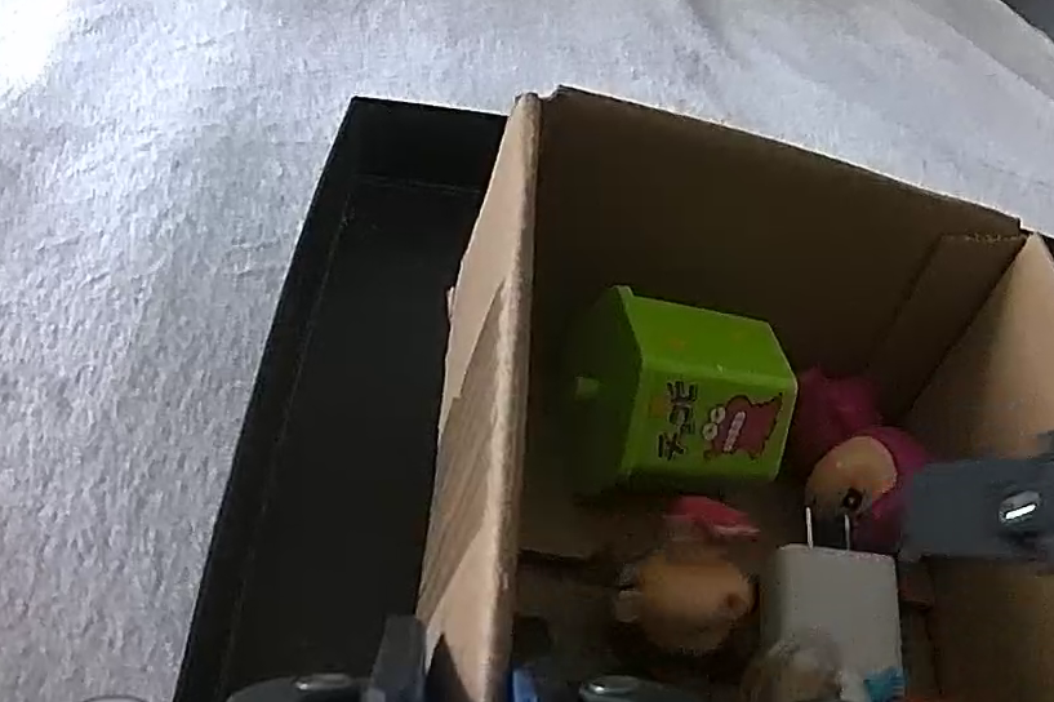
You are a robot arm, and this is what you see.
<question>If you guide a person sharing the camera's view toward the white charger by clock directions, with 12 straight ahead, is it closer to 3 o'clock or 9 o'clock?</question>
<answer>3 o'clock</answer>
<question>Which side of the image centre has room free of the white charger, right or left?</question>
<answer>left</answer>
